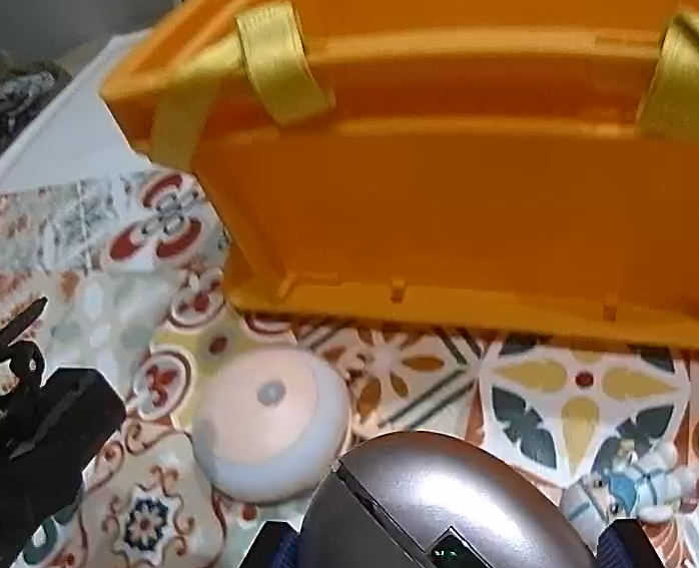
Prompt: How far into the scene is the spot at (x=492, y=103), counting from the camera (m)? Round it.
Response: That's 0.18m.

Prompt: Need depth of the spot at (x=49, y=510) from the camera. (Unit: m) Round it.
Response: Close to 0.15m.

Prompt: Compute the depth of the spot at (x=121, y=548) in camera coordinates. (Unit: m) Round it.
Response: Estimated at 0.26m.

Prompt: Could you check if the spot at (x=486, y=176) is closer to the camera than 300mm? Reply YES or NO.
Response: YES.

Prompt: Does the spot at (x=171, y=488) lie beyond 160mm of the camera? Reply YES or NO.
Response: YES.

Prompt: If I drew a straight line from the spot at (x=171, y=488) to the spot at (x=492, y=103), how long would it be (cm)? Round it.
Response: It comes to 21cm.

